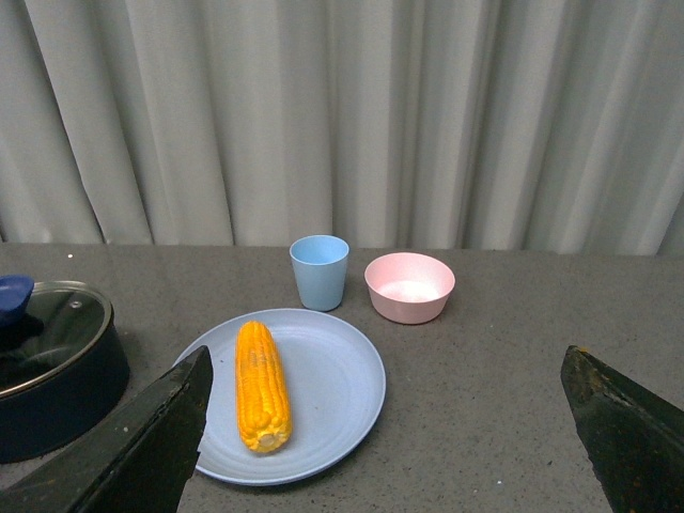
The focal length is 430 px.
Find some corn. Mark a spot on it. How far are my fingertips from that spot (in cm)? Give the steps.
Where the fingertips would meet: pixel (375, 357), depth ≈ 10.0 cm
Corn: pixel (264, 421), depth ≈ 36.6 cm
Ahead = object depth − fingertip depth = 36.6 − 10.0 = 26.6 cm
Right of the fingertips ≈ -7.5 cm
Down from the fingertips ≈ 11.5 cm
Total distance = √(ahead² + right² + down²) = √(26.6² + (-7.5)² + 11.5²) = 29.9 cm
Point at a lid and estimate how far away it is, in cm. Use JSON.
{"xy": [67, 315], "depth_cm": 46.4}
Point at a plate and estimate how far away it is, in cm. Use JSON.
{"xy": [333, 368], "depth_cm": 47.7}
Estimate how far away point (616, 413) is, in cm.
8.1
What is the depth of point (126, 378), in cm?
46.7
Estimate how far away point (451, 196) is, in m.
0.69
